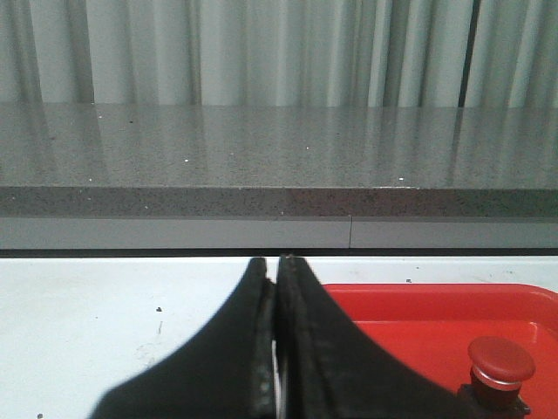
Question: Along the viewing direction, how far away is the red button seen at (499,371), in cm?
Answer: approximately 25.8 centimetres

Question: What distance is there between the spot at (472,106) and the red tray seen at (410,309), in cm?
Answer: approximately 82.8 centimetres

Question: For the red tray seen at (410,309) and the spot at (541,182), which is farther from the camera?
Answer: the spot at (541,182)

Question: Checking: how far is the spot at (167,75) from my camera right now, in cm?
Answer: approximately 106.2 centimetres

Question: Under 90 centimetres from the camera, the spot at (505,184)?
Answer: yep

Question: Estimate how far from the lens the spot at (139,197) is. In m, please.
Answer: approximately 0.521 metres

